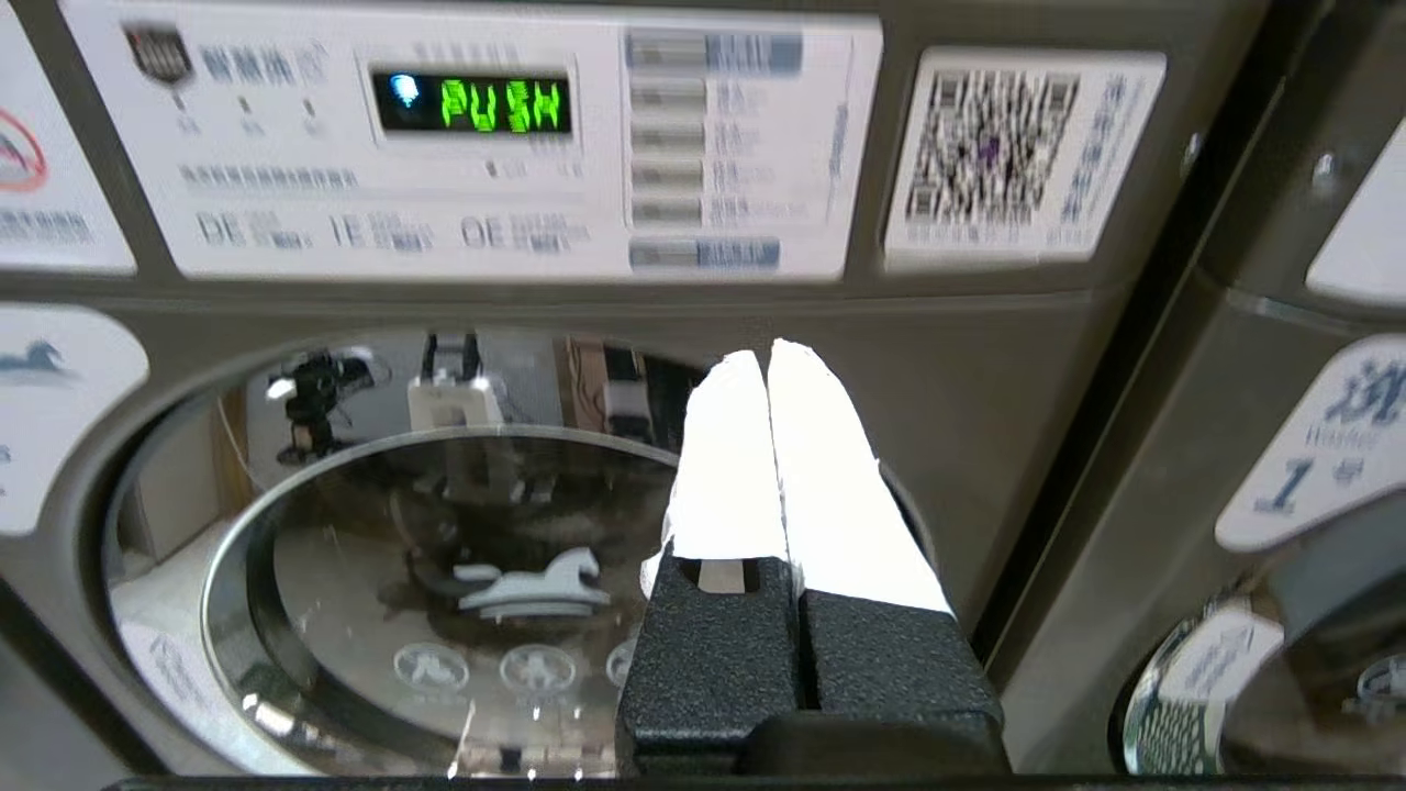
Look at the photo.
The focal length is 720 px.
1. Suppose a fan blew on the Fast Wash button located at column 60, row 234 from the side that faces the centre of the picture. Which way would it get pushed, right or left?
Left.
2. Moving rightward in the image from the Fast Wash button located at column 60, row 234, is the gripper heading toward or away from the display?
Toward.
